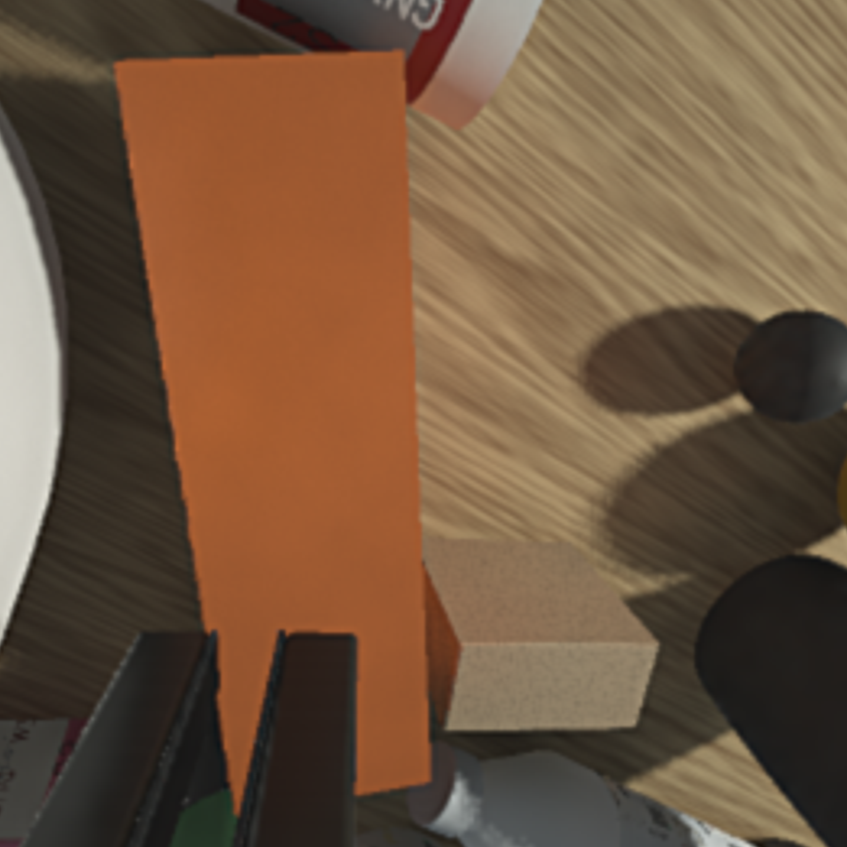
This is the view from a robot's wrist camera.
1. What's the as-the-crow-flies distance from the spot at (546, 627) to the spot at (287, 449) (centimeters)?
12
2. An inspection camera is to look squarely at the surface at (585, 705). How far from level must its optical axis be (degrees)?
90
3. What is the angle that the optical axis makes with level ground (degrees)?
67
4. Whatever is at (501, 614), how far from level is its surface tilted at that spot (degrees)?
90
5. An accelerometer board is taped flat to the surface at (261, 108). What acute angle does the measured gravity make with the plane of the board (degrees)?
90
